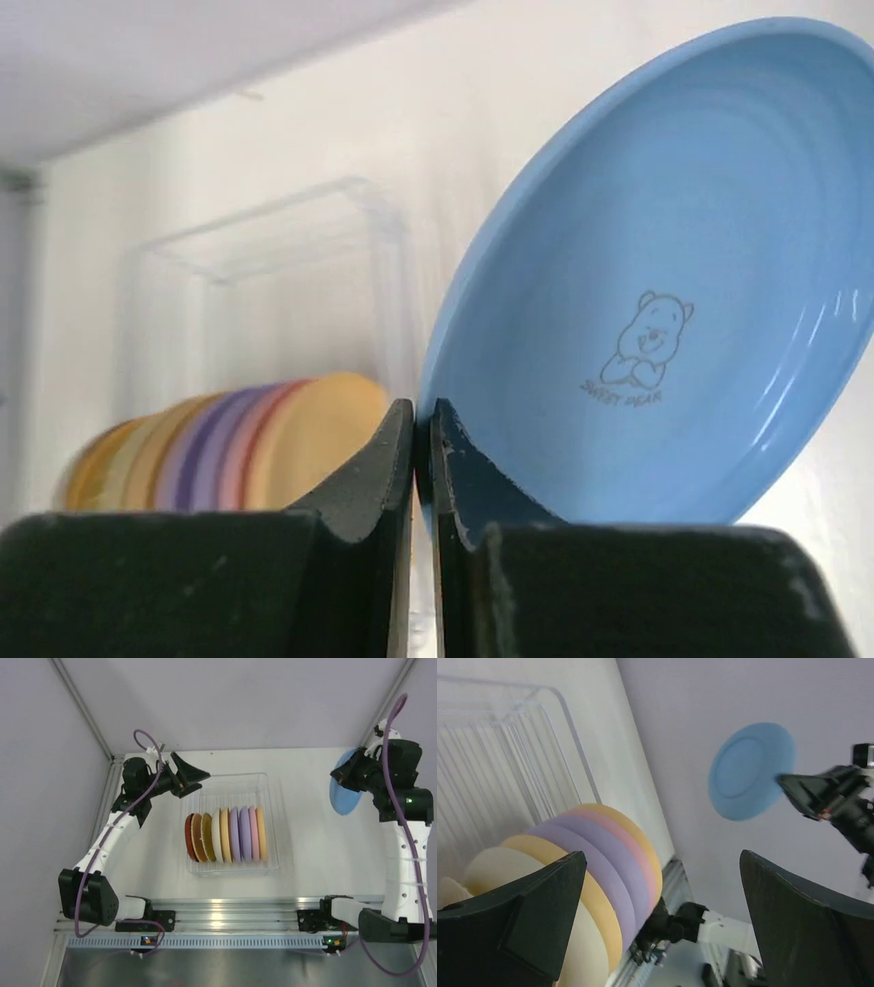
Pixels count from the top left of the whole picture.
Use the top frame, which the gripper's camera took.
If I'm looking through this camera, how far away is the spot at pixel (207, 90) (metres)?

0.696

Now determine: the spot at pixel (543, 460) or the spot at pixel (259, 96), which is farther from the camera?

spot at pixel (259, 96)

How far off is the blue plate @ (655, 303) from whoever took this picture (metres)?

0.190

